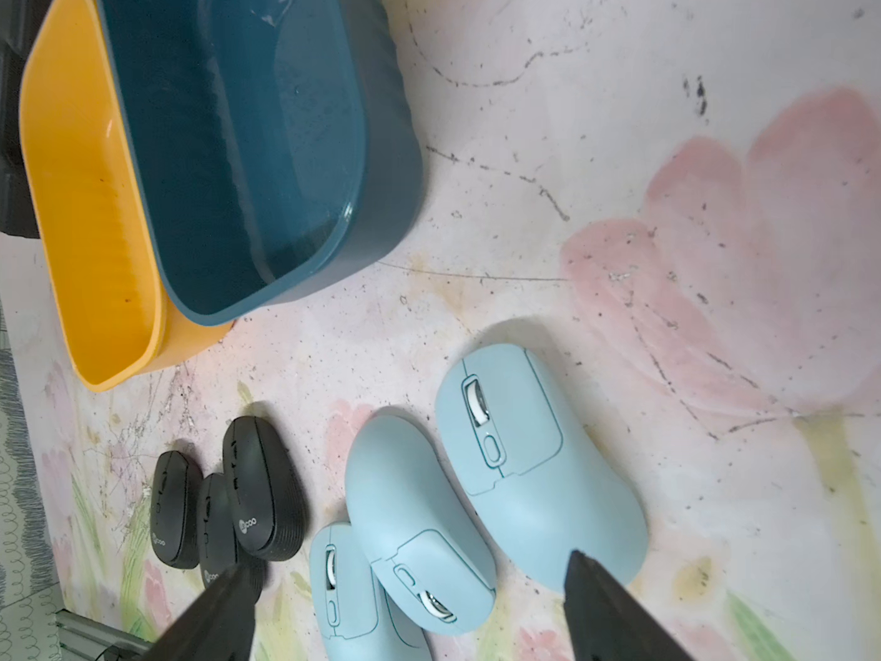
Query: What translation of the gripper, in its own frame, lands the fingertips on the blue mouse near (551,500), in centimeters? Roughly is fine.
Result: 6 cm right, 3 cm down, 6 cm forward.
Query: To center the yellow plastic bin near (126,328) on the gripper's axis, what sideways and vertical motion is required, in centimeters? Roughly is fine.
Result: 25 cm left, 6 cm down.
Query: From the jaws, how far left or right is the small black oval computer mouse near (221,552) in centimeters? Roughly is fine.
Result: 14 cm left.
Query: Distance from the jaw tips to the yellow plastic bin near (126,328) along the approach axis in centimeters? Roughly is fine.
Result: 27 cm.
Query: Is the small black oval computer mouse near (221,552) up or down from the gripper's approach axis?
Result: Down.
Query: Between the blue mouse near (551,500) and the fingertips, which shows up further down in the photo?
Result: The fingertips.
